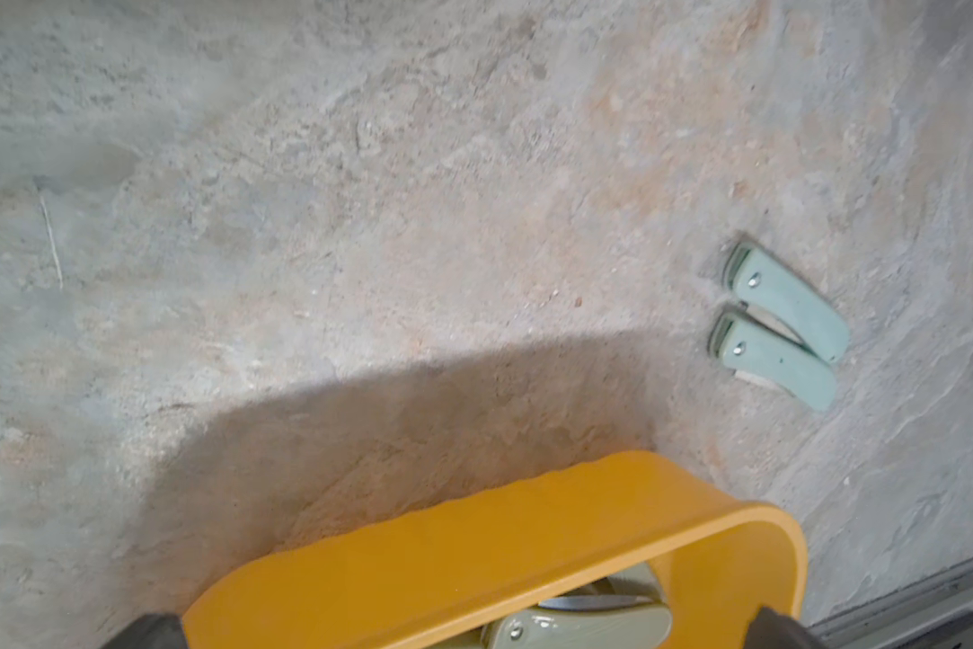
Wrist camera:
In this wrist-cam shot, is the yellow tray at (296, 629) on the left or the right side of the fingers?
It's left for the yellow tray at (296, 629).

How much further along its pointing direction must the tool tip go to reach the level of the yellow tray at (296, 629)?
It's 4.4 cm.

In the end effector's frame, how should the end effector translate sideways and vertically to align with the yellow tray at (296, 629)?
Move the gripper 4.6 cm to the left and 6.0 cm down.

